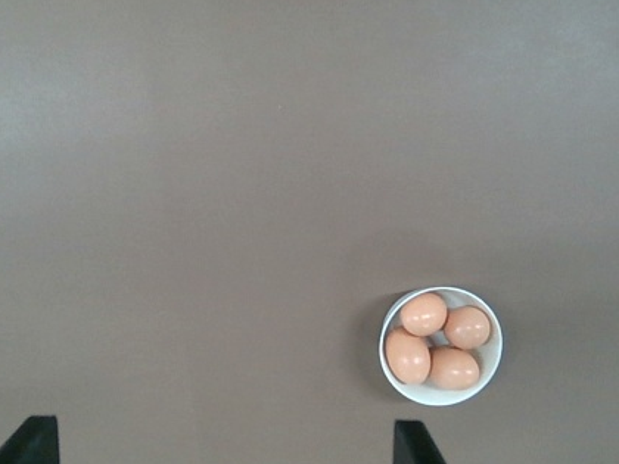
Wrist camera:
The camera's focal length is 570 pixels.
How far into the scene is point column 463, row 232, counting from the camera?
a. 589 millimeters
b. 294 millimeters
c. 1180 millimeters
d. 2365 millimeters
a
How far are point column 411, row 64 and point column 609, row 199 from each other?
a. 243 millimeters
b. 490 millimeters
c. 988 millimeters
a
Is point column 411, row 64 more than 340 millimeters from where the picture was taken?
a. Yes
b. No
a
